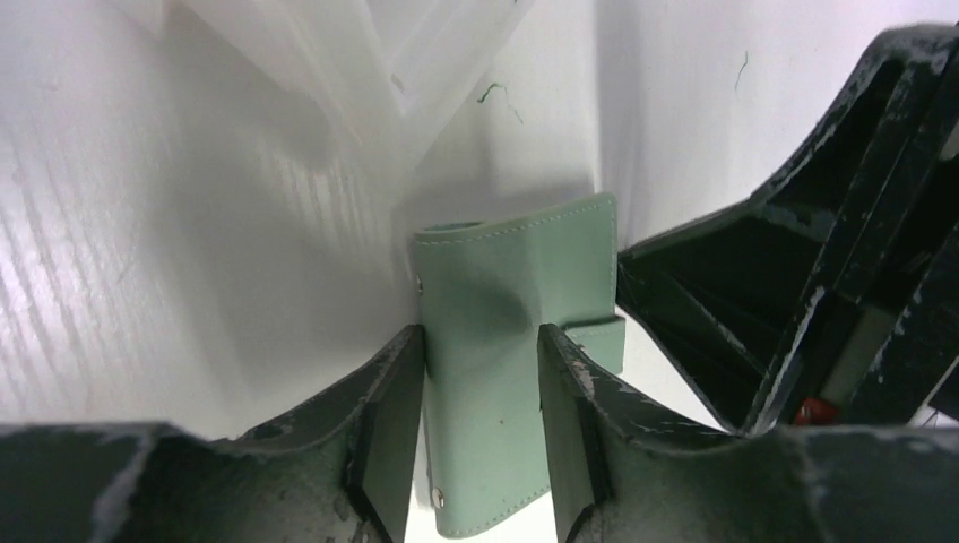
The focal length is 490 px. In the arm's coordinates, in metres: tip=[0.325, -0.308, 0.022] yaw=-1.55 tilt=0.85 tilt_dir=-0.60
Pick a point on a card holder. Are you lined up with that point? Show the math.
Card holder: pixel (515, 272)
Spot straight below the gripper: (480, 334)
Gap right in the image: about 0.007 m
Gap up in the image: about 0.020 m
Image right, in the arm's axes = (cos(yaw), sin(yaw)) = (cos(-1.55), sin(-1.55)) = (0.021, -1.000)
Image up, in the arm's axes = (-sin(yaw), cos(yaw)) = (1.000, 0.021)
Move = gap right * image right + gap up * image up = 0.007 * (0.021, -1.000) + 0.020 * (1.000, 0.021) = (0.020, -0.007) m
Goal = tip + move = (0.325, -0.308) + (0.020, -0.007) = (0.345, -0.315) m
Distance to move = sqrt(0.020^2 + (-0.007)^2) = 0.021 m
Lined up (within 0.02 m)? 0.021 >= 0.02, so no
